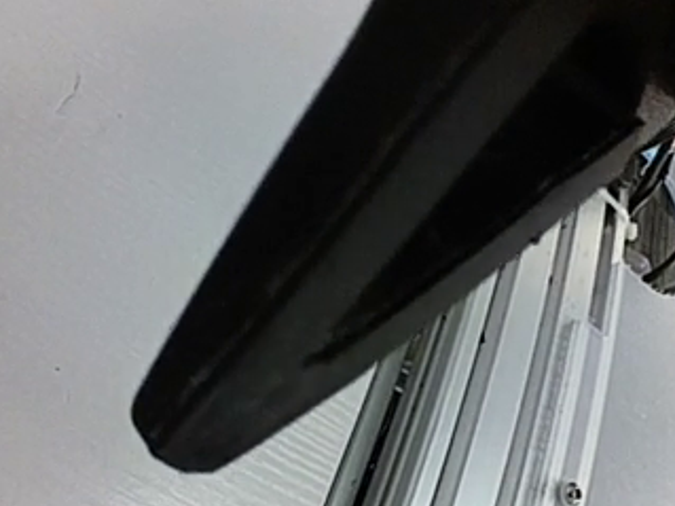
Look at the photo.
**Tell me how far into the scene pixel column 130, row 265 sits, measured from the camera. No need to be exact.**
~23 centimeters.

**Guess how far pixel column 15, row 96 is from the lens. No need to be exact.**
~22 centimeters.

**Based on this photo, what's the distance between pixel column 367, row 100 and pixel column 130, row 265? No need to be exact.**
~19 centimeters.

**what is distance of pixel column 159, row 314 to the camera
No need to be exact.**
~23 centimeters.

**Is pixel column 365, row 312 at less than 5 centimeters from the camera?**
No.

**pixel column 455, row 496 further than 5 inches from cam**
Yes.

